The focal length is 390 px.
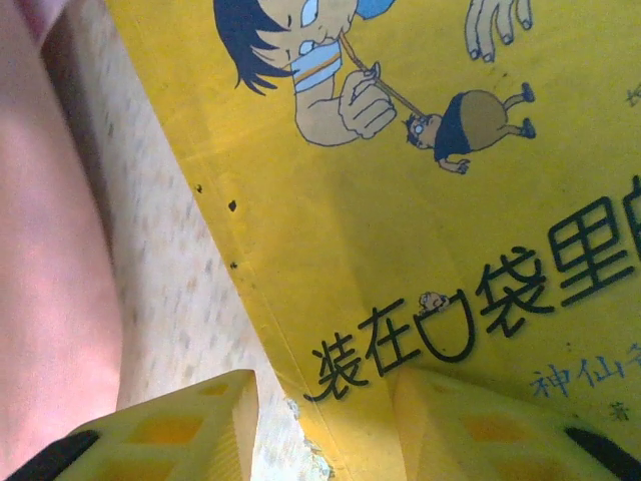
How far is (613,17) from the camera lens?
7.1 centimetres

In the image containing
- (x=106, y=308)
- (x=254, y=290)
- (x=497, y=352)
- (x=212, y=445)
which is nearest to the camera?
(x=212, y=445)

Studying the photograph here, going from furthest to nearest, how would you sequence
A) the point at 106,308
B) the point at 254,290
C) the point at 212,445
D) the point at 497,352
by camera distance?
the point at 106,308
the point at 254,290
the point at 497,352
the point at 212,445

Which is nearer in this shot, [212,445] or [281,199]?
[212,445]

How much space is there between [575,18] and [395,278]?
0.198ft

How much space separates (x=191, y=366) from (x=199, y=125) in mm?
77

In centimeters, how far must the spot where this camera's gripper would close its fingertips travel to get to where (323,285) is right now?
2.5

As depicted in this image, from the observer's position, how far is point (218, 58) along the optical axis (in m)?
0.099

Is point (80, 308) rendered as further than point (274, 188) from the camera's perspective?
Yes

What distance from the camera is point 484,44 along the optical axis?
7.6 centimetres

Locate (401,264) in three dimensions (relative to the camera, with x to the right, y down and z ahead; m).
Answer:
(0.018, 0.004, 0.088)

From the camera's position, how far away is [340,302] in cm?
9.5

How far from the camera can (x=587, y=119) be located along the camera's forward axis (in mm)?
72

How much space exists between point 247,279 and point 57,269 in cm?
6.1

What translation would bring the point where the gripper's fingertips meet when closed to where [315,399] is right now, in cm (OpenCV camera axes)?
(-0.3, 0.6, 0.9)

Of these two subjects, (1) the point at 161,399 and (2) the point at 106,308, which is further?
(2) the point at 106,308

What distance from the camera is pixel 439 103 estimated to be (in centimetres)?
8.0

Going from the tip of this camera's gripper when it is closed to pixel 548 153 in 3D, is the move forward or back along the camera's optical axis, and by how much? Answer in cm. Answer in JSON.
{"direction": "back", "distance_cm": 1.8}

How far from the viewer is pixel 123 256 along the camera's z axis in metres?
0.134

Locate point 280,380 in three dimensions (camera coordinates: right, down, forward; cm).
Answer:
(-1.1, 3.7, 10.6)

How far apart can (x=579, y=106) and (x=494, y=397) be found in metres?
0.057

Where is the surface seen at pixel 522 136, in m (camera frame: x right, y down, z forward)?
(0.039, -0.021, 0.076)

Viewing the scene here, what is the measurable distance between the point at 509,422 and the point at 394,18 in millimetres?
82

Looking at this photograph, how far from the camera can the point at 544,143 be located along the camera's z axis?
0.075 m

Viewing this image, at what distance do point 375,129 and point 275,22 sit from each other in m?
0.036

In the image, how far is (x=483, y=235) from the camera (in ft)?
0.265

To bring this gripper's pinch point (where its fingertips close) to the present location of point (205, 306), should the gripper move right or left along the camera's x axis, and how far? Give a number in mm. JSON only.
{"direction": "left", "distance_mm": 38}
